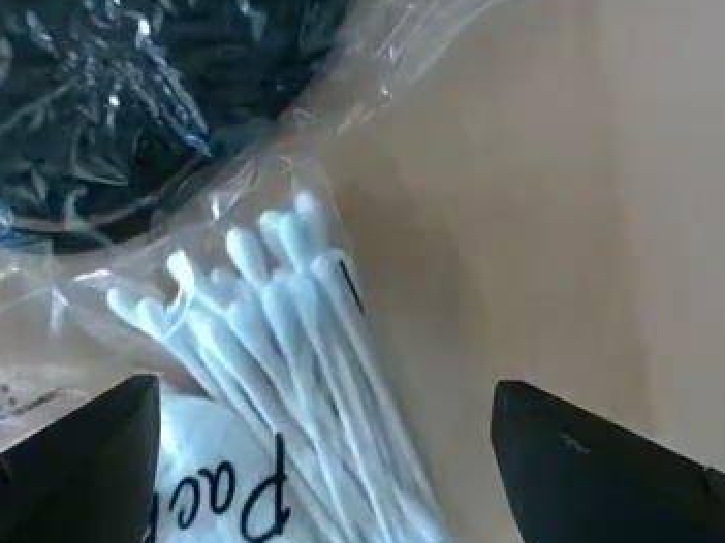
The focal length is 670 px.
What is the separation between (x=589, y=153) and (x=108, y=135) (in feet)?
0.287

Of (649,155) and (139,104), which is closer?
(139,104)

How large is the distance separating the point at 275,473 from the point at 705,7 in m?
0.112

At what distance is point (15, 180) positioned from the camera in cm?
11.2

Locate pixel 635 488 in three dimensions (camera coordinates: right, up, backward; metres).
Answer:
(0.028, -0.023, -0.073)

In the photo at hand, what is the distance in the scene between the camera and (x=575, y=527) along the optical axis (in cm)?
8.3

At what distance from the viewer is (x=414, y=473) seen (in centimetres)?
13.1

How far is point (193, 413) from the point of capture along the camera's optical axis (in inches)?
4.64

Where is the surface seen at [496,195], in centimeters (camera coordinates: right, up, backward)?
(2.4, 1.4, -13.2)

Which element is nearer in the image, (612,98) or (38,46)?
(38,46)

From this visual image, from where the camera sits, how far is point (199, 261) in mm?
122

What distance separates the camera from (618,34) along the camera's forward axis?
12.7 cm

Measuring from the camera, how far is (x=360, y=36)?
122 millimetres

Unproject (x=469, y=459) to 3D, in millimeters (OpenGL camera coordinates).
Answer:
(22, -40, -143)

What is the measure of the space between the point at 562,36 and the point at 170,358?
9.3 cm

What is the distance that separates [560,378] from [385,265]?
43mm

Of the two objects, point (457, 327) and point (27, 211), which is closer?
point (27, 211)

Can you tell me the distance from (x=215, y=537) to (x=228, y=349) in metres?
0.035

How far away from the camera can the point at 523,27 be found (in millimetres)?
125

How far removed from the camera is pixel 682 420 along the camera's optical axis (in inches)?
5.75

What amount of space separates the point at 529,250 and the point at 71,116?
0.289ft
